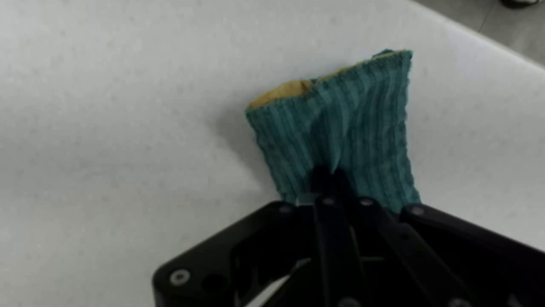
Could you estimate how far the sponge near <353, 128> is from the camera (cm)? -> 15.0 centimeters.
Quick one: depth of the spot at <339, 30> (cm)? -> 16.2 centimeters.
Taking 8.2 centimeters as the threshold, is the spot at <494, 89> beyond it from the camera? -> Yes.
